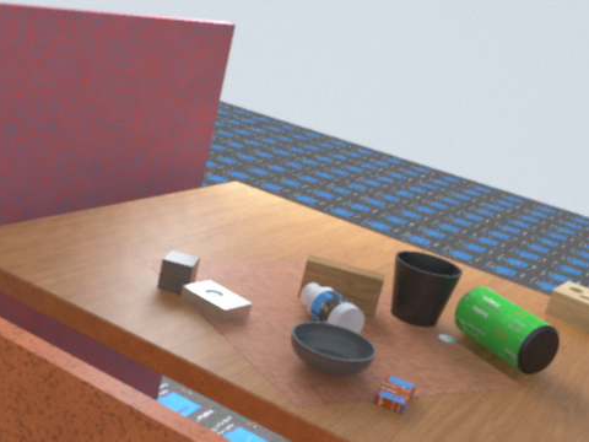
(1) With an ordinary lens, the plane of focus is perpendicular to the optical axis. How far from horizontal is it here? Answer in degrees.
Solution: 74 degrees.
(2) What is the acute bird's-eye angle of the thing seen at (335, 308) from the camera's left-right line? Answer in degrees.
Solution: 58 degrees.
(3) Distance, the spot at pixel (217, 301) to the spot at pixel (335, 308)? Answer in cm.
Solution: 14.0 centimetres.
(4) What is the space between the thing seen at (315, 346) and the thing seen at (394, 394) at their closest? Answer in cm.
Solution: 2.0 centimetres.
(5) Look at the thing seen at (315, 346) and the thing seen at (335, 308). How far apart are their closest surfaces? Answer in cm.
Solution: 2.9 centimetres.
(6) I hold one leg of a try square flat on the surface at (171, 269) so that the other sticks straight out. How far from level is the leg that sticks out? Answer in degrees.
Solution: 1 degree.
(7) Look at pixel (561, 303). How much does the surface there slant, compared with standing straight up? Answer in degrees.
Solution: 0 degrees.
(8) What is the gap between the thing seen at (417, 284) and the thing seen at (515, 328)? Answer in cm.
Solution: 1.2 centimetres.
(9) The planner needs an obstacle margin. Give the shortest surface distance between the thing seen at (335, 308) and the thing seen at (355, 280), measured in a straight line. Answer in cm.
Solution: 2.7 centimetres.
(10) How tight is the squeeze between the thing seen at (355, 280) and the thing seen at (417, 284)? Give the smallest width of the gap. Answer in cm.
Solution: 1.3 centimetres.
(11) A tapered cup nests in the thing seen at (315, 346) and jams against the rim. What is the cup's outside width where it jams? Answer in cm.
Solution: 8.9 centimetres.
